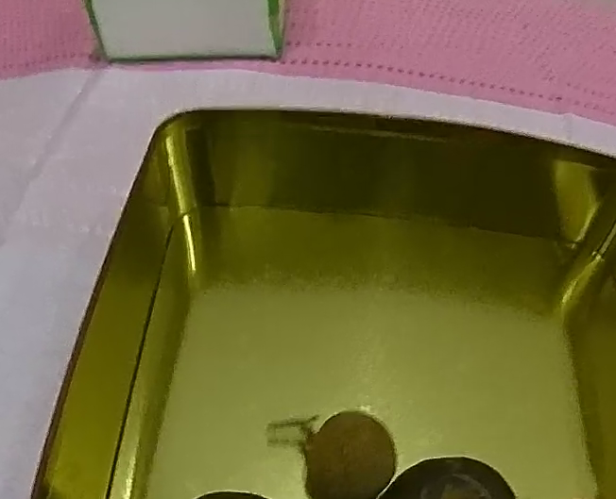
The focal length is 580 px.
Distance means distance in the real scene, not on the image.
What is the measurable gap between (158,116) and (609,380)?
22.1 centimetres

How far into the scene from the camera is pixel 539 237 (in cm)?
22.0

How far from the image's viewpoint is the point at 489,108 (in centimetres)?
27.9

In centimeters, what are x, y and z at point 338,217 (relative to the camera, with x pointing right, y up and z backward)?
(1.2, 1.2, -22.1)

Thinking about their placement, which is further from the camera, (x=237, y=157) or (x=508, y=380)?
(x=237, y=157)

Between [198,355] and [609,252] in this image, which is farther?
[609,252]

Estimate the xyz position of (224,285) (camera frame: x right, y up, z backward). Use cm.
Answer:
(-2.9, -1.2, -19.9)

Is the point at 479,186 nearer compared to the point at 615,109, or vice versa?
the point at 479,186

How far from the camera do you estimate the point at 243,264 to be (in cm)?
20.5

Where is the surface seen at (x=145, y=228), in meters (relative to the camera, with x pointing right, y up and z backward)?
(-0.049, 0.007, -0.173)

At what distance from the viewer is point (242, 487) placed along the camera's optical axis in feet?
0.507

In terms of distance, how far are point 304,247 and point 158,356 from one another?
6.6cm

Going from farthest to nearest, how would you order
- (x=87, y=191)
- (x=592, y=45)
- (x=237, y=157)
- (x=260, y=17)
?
(x=592, y=45) → (x=260, y=17) → (x=87, y=191) → (x=237, y=157)

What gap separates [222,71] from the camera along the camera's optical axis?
29.2 centimetres

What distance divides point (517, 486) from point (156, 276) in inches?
5.24

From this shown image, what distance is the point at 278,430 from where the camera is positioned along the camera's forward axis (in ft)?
0.546

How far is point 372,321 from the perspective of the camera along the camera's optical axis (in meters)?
0.193

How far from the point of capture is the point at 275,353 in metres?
0.183

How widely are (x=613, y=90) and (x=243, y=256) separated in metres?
0.251

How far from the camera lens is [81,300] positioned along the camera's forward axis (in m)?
0.195

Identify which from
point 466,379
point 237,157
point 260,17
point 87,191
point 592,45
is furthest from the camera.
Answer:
point 592,45

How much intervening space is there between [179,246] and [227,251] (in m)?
0.017

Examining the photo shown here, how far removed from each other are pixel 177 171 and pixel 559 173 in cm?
13.4
